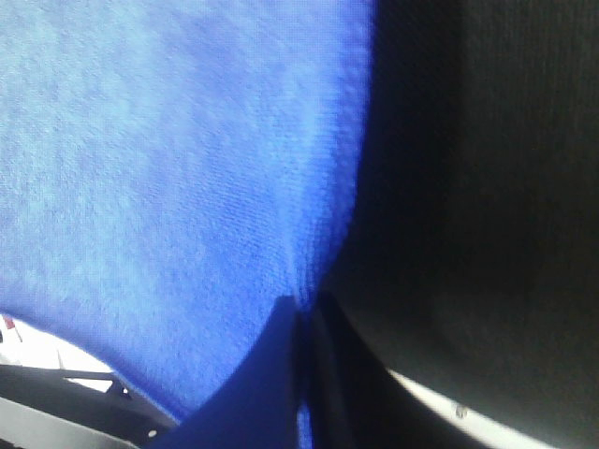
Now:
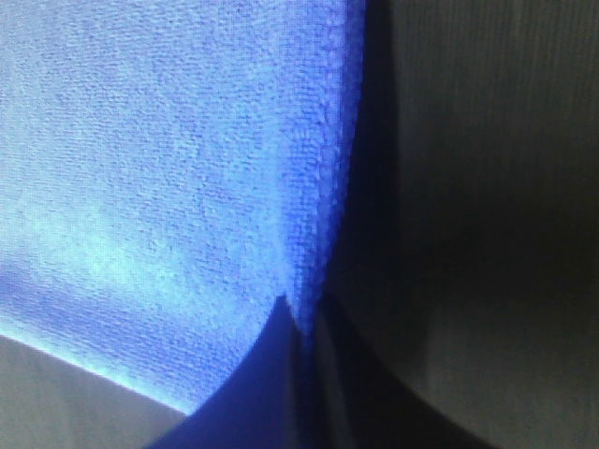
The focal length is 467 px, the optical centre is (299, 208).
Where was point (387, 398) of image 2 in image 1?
on the gripper
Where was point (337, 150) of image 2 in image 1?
moved
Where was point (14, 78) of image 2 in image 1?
out of view
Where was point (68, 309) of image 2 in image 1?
out of view
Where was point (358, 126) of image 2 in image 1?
moved
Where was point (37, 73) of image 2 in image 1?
out of view
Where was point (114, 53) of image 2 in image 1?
out of view
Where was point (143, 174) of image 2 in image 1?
out of view
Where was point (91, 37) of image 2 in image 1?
out of view
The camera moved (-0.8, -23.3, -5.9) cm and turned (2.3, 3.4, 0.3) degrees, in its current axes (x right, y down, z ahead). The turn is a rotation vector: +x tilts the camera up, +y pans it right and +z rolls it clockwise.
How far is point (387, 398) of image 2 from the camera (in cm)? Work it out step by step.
In image 1: it moves with the camera, so can't triangulate
Depth by eye: about 7.2 cm
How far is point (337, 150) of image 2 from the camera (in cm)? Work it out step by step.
In image 1: it moved, so can't triangulate
Depth by eye: about 11.3 cm
